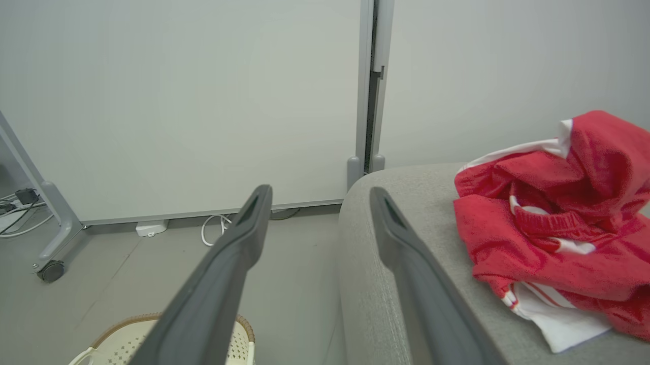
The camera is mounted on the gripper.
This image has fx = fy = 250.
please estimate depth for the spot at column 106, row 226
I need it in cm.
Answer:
around 89.9 centimeters
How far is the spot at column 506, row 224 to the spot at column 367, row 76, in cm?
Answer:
around 52.7 centimeters
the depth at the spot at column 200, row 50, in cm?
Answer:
around 58.5 centimeters
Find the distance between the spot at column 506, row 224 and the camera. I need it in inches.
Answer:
around 9.7 inches
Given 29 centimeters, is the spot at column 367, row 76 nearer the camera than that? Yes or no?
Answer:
no
